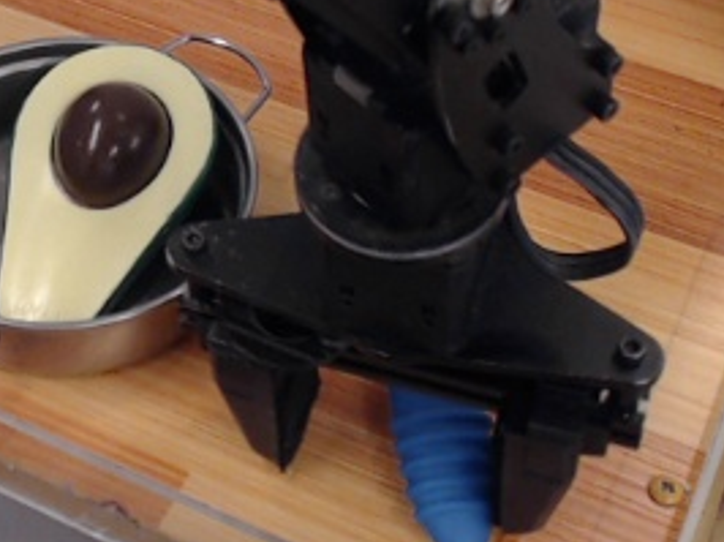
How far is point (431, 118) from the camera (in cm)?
27.0
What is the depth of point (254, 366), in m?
0.355
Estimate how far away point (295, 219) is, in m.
0.355
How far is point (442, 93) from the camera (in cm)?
25.2
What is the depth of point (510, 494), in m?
0.353
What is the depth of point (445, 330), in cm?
32.0
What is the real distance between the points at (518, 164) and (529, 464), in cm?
8.7
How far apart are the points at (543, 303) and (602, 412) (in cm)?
2.6
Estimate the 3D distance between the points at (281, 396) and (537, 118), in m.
0.118
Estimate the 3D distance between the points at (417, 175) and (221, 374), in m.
0.101
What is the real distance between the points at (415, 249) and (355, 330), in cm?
4.6
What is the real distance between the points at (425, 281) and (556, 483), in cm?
6.4
